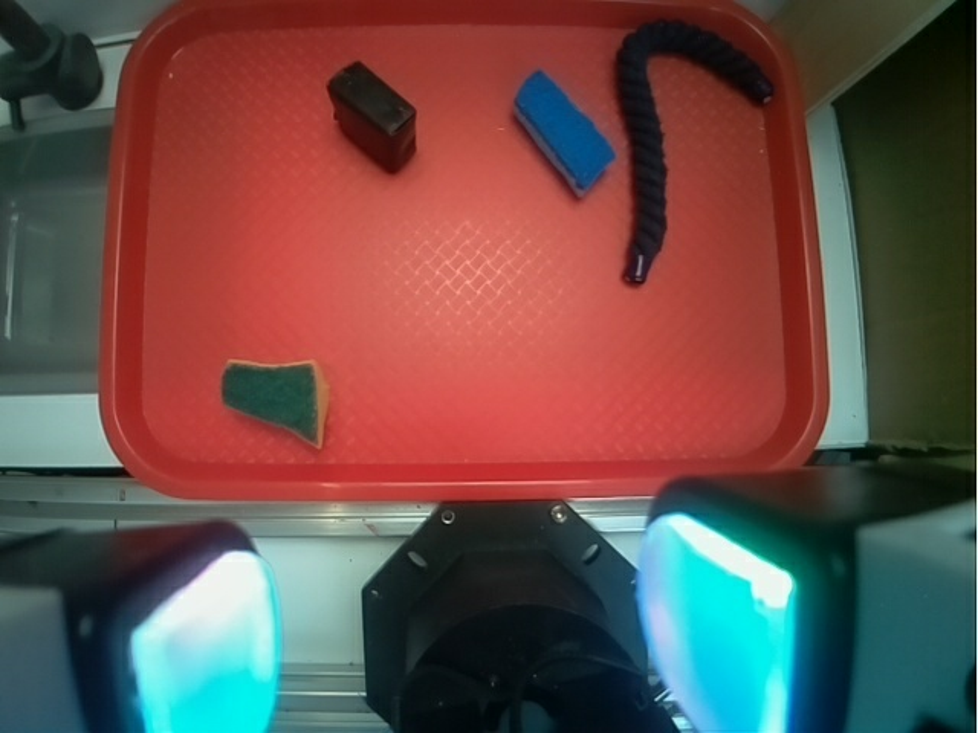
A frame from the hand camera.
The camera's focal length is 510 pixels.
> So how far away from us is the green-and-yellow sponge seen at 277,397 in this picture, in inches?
~10.5 in.
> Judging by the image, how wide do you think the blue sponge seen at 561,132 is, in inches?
~1.3 in.
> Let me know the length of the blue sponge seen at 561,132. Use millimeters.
~72 mm.
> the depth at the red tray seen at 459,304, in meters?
~0.287 m.
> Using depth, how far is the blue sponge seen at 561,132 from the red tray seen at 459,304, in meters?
~0.115 m.
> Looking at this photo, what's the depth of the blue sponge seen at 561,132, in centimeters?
~28.3 cm.
